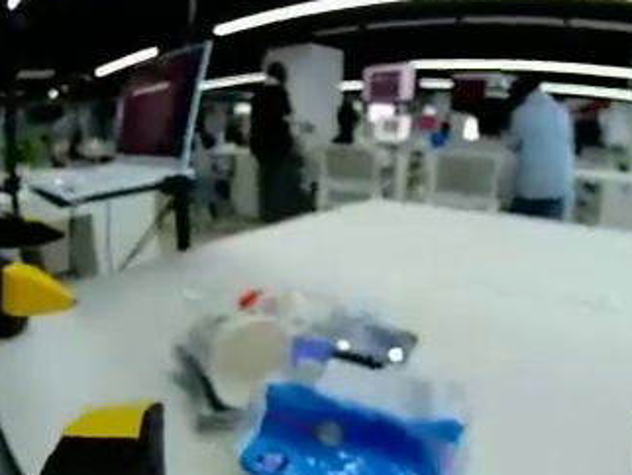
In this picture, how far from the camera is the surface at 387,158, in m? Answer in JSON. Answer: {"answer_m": 3.61}
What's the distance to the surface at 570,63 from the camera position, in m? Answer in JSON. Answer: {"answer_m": 4.64}
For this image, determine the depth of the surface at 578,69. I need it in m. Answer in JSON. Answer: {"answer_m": 4.58}
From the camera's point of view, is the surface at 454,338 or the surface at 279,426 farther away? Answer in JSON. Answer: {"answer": "surface at 454,338"}
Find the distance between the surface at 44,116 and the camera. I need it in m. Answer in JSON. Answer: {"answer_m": 4.68}
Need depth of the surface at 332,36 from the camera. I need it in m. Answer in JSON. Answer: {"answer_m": 5.68}
